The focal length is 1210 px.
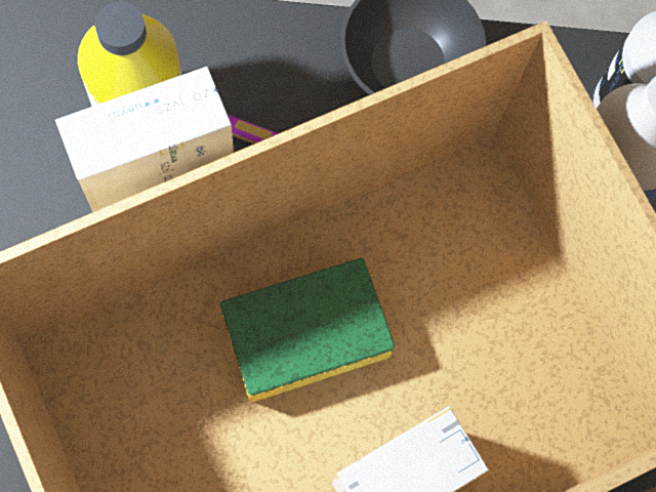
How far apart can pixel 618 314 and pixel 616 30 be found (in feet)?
4.004

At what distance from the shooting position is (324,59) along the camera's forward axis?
2.962 ft

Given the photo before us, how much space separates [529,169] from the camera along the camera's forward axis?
84.9 centimetres

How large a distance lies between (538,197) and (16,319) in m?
0.365

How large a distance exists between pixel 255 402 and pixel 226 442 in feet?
0.110

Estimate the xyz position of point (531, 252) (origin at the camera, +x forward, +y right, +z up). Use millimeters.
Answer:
(865, 145, -5)

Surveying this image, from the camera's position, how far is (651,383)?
2.626 feet

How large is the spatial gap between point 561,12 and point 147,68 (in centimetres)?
129.8

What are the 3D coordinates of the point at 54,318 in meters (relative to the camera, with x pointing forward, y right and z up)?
(0.816, -0.184, -0.049)

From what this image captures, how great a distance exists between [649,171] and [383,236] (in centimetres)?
20.1

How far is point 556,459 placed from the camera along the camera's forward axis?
2.705ft

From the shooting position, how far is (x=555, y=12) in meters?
1.933

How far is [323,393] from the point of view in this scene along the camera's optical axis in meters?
0.830

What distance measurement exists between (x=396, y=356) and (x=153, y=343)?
167 mm

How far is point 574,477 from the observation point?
82.2 cm

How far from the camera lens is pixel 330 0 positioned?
1.921 meters

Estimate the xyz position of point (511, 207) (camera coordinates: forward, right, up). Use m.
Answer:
(0.874, 0.132, 0.028)

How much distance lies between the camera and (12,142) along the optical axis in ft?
2.866
